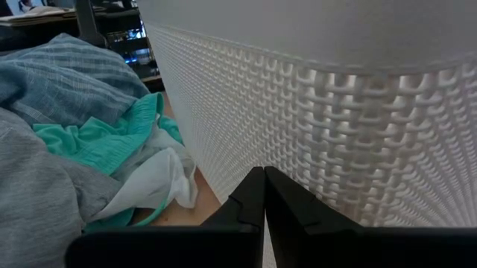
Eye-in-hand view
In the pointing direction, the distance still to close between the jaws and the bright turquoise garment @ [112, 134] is 206 mm.
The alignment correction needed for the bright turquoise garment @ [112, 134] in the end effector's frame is 183 mm to the left and 56 mm down.
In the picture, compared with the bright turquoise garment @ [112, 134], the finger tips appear lower.
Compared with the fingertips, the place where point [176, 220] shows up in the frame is lower.
